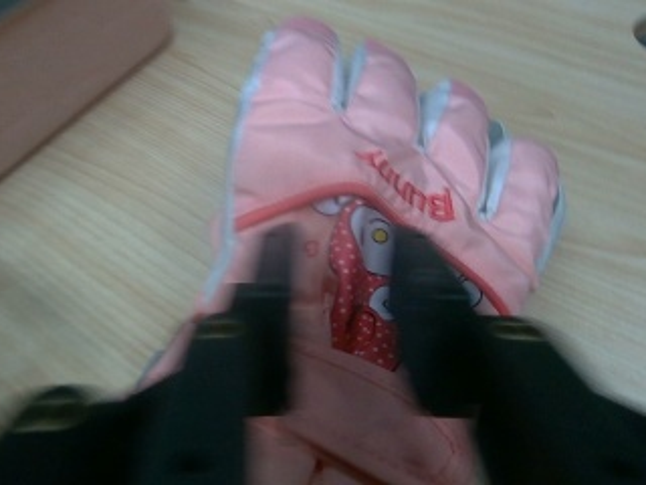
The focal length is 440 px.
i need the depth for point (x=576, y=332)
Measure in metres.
0.186
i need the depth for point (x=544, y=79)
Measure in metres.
0.266
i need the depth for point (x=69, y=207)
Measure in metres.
0.233
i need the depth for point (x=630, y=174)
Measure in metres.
0.227
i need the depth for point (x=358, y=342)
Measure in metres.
0.108
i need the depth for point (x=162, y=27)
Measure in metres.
0.292
